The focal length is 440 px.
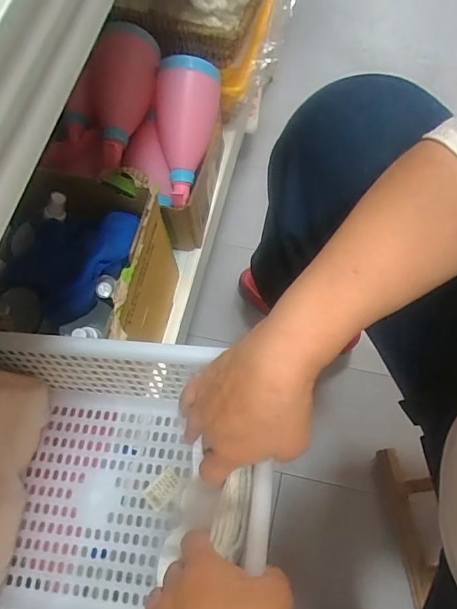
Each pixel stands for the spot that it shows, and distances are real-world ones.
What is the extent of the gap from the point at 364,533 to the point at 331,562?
68mm

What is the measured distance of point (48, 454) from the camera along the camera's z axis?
44.5 centimetres

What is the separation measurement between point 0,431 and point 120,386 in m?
0.107

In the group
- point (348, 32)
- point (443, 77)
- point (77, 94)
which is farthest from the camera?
point (348, 32)

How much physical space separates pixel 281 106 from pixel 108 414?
0.883 meters

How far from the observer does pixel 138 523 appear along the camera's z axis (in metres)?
0.405

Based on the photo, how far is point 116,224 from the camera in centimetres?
50.2

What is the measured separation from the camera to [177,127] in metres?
0.614

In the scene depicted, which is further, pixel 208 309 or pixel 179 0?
pixel 208 309

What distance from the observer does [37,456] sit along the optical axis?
1.464 feet

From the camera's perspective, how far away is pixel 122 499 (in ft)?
1.361

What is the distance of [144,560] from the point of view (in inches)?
15.40

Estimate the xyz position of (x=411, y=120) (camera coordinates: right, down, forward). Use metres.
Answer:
(0.144, -0.144, 0.345)

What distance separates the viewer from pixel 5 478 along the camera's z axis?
0.397m

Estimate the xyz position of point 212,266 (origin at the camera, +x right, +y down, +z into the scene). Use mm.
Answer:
(-30, -73, 872)

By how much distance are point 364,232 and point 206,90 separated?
389 mm

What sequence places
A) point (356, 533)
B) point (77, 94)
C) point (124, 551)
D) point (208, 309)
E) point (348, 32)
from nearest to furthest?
point (124, 551) < point (77, 94) < point (356, 533) < point (208, 309) < point (348, 32)

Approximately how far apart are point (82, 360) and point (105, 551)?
6.97 inches

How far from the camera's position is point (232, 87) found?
2.262 feet

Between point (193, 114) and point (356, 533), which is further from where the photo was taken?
point (356, 533)

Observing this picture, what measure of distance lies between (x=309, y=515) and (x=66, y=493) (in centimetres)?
41.6

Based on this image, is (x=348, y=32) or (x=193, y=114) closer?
(x=193, y=114)

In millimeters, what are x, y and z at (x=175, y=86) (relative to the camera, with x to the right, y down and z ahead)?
(-67, -278, 584)
